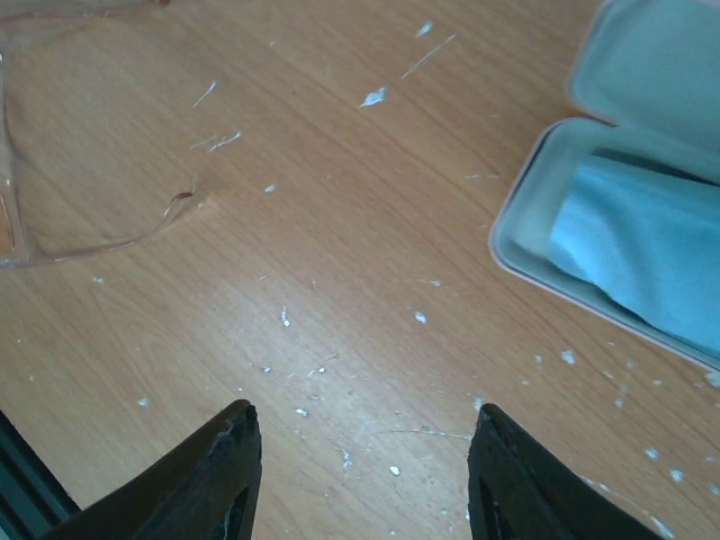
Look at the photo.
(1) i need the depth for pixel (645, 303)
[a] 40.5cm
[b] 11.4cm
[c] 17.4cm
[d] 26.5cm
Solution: c
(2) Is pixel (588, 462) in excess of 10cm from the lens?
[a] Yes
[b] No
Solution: a
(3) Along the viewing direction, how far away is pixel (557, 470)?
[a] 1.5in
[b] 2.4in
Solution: b
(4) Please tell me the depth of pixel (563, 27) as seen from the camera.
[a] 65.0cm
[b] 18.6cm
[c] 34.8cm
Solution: b
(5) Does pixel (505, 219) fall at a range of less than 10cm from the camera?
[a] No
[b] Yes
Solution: a
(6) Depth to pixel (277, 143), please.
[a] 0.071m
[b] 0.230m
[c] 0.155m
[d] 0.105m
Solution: b
